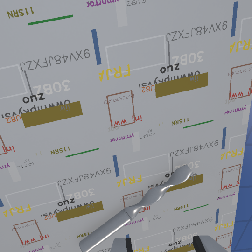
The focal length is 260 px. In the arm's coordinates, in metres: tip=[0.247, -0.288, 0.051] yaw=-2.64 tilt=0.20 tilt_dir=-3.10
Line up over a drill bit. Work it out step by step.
Drill bit: pixel (133, 210)
Spot straight below the gripper: (138, 191)
Offset right in the picture ≈ -0.004 m
Offset up in the picture ≈ -0.008 m
Picture right, in the arm's axes = (cos(yaw), sin(yaw)) = (cos(-2.64), sin(-2.64)) = (-0.877, -0.481)
Picture up, in the arm's axes = (-sin(yaw), cos(yaw)) = (0.481, -0.877)
Move = offset right · picture right + offset up · picture up = -0.004 · (-0.877, -0.481) + (-0.008) · (0.481, -0.877) = (0.000, 0.009) m
New position = tip + move = (0.247, -0.288) + (0.000, 0.009) = (0.247, -0.279) m
Length of the move = √(0.000² + 0.009²) = 0.009 m
Already lined up (within 0.02 m)? 0.009 < 0.02, so yes
